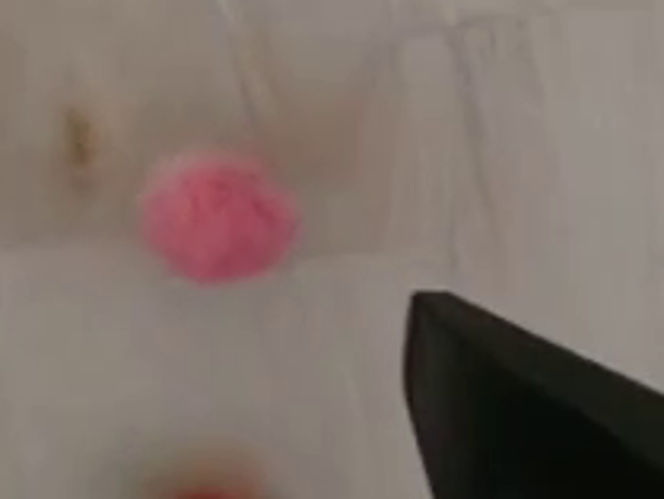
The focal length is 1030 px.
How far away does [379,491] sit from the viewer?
0.239 m

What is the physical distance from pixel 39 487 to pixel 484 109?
0.418 ft

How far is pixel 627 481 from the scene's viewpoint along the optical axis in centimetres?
7.8

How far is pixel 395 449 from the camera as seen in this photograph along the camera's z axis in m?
0.237

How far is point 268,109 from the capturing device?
0.712 ft

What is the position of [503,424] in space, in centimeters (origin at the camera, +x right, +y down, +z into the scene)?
(1.3, 1.4, 9.2)

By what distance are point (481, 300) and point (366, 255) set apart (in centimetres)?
2.5

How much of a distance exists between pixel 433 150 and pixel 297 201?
30 mm

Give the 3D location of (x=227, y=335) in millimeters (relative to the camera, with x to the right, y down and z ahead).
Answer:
(-23, 19, 227)

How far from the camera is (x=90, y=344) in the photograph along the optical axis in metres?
0.224

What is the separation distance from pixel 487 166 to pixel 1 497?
0.424 feet

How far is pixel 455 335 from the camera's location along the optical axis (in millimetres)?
99

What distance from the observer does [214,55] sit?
0.213 metres

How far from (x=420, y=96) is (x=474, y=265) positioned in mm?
37

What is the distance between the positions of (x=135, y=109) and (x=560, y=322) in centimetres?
9.9

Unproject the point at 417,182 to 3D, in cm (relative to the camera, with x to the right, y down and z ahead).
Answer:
(1.6, -1.4, 22.4)

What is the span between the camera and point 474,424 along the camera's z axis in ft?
0.316

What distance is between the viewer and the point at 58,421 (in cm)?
22.8
